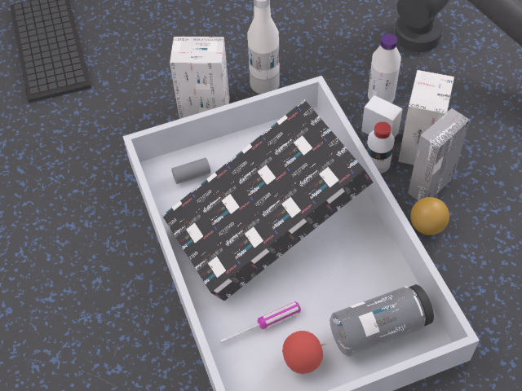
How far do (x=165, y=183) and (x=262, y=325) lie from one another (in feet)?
1.162

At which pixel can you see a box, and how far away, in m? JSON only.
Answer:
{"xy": [265, 200], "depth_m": 1.311}

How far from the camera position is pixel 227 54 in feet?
5.500

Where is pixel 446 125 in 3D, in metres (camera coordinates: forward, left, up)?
(1.330, -0.313, 0.119)

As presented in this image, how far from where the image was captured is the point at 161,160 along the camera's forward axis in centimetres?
151.4

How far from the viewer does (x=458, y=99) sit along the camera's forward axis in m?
1.585

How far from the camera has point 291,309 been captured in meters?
1.301

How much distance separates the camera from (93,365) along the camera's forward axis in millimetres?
1279

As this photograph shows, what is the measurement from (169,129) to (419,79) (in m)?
0.466

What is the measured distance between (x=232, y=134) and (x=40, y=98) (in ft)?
1.333

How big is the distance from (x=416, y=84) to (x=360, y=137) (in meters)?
0.181

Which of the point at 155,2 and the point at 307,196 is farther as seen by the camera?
the point at 155,2

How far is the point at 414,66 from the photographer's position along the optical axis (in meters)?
1.642

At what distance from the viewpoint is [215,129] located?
1520mm

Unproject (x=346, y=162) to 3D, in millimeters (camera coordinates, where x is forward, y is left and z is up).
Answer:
(1280, -138, 54)

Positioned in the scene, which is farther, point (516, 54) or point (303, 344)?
point (516, 54)

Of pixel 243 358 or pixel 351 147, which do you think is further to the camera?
pixel 351 147

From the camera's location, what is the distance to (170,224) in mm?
1366
